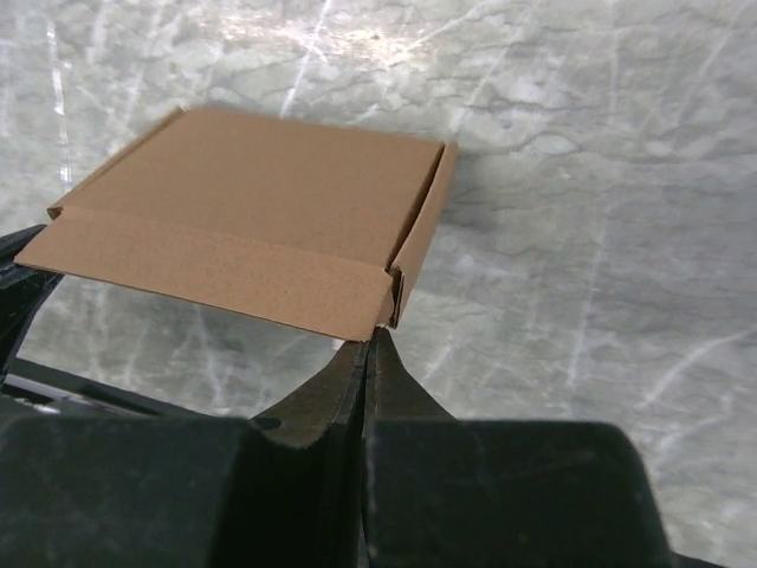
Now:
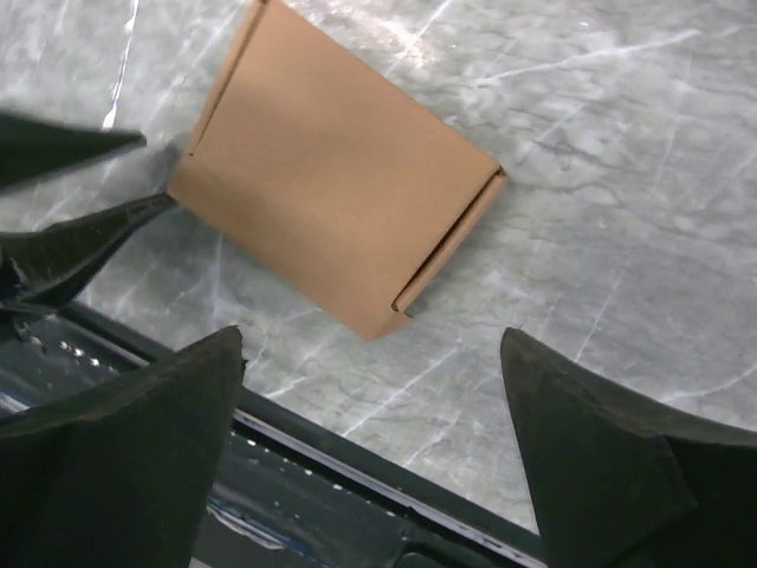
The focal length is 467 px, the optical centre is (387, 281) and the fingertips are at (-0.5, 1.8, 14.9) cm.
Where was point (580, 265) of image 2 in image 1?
[555, 226]
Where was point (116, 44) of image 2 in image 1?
[53, 130]
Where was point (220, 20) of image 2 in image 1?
[133, 80]
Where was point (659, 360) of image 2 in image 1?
[677, 309]
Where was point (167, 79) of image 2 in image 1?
[104, 150]
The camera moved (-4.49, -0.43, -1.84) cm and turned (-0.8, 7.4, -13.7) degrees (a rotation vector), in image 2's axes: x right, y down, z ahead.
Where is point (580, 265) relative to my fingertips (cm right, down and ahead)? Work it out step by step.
Match in image 1: (555, 226)
Lens distortion: small
With the camera's turn undone = (555, 226) rotated by (0.8, -7.4, 13.7) degrees = (499, 255)
Disparity in x = 499 - 580 = -81 px
Pixels from centre = 499 - 387 = 112 px
Depth = (focal length * move right - pixels from centre * move ahead) / disparity = (467 * (-4.49) - 112 * (-1.84)) / (-81) = (-2096.83 - (-206.08)) / (-81) = -1890.75 / (-81) = 23.3 cm
Right of the camera = (x - centre x) * depth / focal length = (580 - 387) * 23.3 / 467 = 9.6 cm
Down from the camera = (y - centre y) * depth / focal length = (265 - 281) * 23.3 / 467 = -0.8 cm
Offset = (right, down, depth) - fingertips = (9.6, -0.8, 23.3) - (-0.5, 1.8, 14.9) = (10.1, -2.6, 8.4) cm
Between the fingers? no
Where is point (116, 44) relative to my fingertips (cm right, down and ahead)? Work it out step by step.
Match in image 1: (53, 130)
Lens distortion: small
With the camera's turn undone = (53, 130) rotated by (0.8, -7.4, 13.7) degrees = (4, 15)
Disparity in x = 4 - 116 = -112 px
Pixels from centre = 4 - 387 = -383 px
Depth = (focal length * move right - pixels from centre * move ahead) / disparity = (467 * (-4.49) - (-383) * (-1.84)) / (-112) = (-2096.83 - 704.72) / (-112) = -2801.55 / (-112) = 25.0 cm
Right of the camera ≈ -14.7 cm
Down from the camera ≈ -12.9 cm
Offset = (right, down, depth) - fingertips = (-14.7, -12.9, 25.0) - (-0.5, 1.8, 14.9) = (-14.2, -14.7, 10.1) cm
Between the fingers? no
